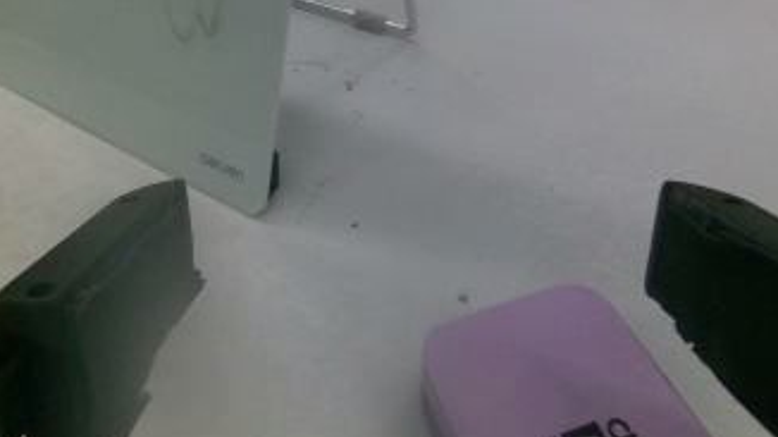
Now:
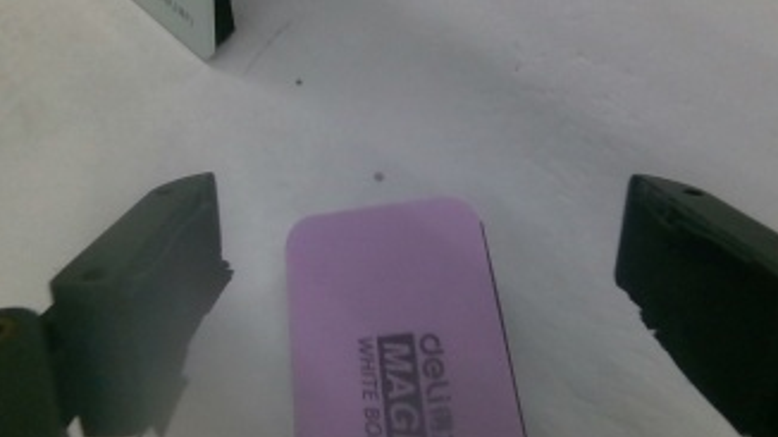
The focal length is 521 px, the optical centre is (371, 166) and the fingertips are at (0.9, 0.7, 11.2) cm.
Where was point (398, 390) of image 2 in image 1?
out of view
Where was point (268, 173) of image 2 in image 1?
[346, 312]
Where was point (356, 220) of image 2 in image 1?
[490, 318]
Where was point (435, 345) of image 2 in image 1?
[625, 429]
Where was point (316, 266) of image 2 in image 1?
[465, 371]
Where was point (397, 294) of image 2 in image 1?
[561, 383]
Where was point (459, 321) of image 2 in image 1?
[636, 399]
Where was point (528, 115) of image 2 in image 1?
[578, 225]
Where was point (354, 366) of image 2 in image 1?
out of view
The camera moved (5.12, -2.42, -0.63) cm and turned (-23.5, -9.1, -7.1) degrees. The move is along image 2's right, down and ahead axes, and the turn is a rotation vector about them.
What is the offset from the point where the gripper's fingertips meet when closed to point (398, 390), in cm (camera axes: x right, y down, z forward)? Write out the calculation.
Same point in image 1: out of view, so can't triangulate
Estimated depth ~ 11.5 cm
Right of the camera = (x - centre x) * depth / focal length = (398 - 371) * 11.5 / 521 = 0.6 cm
Down from the camera = (y - centre y) * depth / focal length = (390 - 166) * 11.5 / 521 = 4.9 cm
From the fingertips = (right, down, depth) - fingertips = (0.6, 4.9, 11.5) - (0.9, 0.7, 11.2) = (-0.3, 4.2, 0.3) cm
Between the fingers? no
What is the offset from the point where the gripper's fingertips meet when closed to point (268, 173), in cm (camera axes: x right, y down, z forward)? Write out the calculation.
Same point in image 1: (346, 312)
Lens distortion: small
With the camera's turn undone = (346, 312) rotated by (23.5, 9.1, 7.1) degrees = (425, 95)
Disparity in x = 425 - 268 = 157 px
Pixels from centre = 425 - 371 = 54 px
Depth = (focal length * move right - pixels from centre * move ahead) / disparity = (521 * 5.12 - 54 * (-0.63)) / 157 = (2667.52 - (-34.02)) / 157 = 2701.54 / 157 = 17.2 cm
Right of the camera = (x - centre x) * depth / focal length = (268 - 371) * 17.2 / 521 = -3.4 cm
Down from the camera = (y - centre y) * depth / focal length = (173 - 166) * 17.2 / 521 = 0.2 cm
From the fingertips = (right, down, depth) - fingertips = (-3.4, 0.2, 17.2) - (0.9, 0.7, 11.2) = (-4.3, -0.5, 6.0) cm
Between the fingers? no
